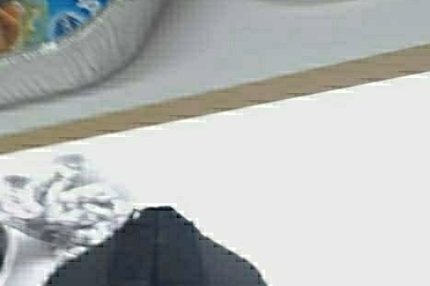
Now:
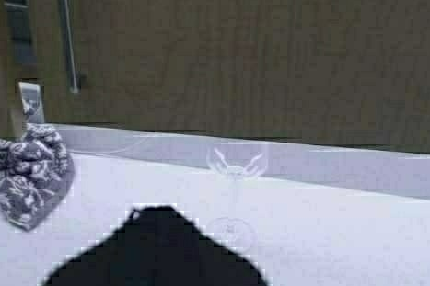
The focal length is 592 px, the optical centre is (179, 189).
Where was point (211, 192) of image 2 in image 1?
[294, 207]
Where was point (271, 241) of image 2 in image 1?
[380, 247]
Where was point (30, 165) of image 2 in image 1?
[87, 234]
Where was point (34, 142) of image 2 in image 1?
[83, 208]
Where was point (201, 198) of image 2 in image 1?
[284, 217]
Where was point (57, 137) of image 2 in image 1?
[106, 196]
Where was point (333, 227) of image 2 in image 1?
out of view
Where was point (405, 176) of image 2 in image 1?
out of view
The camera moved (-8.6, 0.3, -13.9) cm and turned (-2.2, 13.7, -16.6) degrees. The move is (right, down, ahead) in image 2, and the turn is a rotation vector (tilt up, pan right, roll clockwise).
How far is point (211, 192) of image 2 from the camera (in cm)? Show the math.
Match in image 1: (294, 207)
Lens distortion: small
With the camera's turn undone = (294, 207) rotated by (2.2, -13.7, 16.6) degrees = (146, 196)
Disparity in x = 146 - 211 = -65 px
Pixels from centre = 146 - 179 = -33 px
Depth = (focal length * move right - pixels from centre * move ahead) / disparity = (592 * (-8.6) - (-33) * (-13.9)) / (-65) = (-5091.2 - 458.7) / (-65) = -5549.9 / (-65) = 85.4 cm
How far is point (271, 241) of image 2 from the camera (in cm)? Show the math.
Match in image 1: (380, 247)
Lens distortion: small
With the camera's turn undone = (380, 247) rotated by (2.2, -13.7, 16.6) degrees = (213, 255)
Disparity in x = 213 - 271 = -58 px
Pixels from centre = 213 - 179 = 34 px
Depth = (focal length * move right - pixels from centre * move ahead) / disparity = (592 * (-8.6) - 34 * (-13.9)) / (-58) = (-5091.2 - (-472.6)) / (-58) = -4618.6 / (-58) = 79.6 cm
